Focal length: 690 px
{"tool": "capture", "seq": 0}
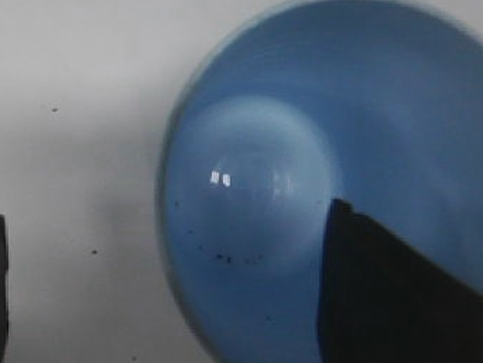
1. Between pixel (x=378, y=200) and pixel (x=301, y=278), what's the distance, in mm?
33mm
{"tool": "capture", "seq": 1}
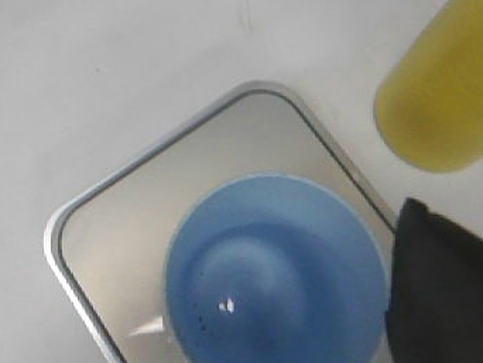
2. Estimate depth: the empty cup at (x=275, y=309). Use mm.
298mm
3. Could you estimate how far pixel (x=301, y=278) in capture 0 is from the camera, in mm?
203mm
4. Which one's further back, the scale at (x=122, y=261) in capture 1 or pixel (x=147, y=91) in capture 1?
Pixel (x=147, y=91) in capture 1
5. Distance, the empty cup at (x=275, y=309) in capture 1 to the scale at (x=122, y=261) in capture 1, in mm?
69mm
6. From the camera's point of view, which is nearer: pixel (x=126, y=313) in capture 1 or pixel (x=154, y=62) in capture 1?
Pixel (x=126, y=313) in capture 1
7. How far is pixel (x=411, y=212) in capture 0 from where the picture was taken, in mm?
173mm
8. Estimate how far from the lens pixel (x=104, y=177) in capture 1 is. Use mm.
353mm
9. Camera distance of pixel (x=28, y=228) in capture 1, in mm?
343mm
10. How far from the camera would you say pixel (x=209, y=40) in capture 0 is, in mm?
202mm
